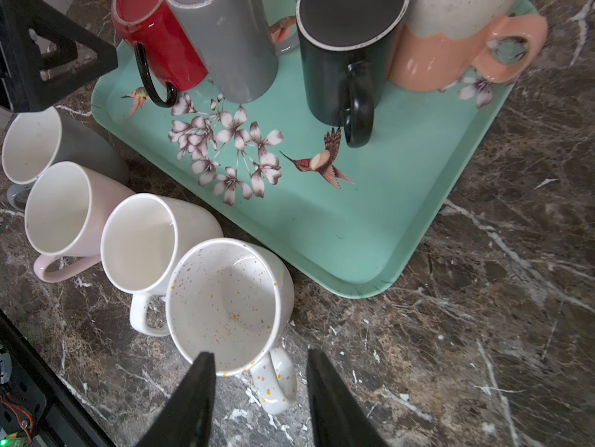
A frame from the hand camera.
If a scanner moves across this frame right to left, which of the speckled mug located at (225, 306) or the pink mug located at (59, 209) gets scanned earlier?
A. the pink mug
B. the speckled mug
B

Would swinging the camera left bring the white mug located at (140, 241) closer to the middle of the image?
A. no
B. yes
B

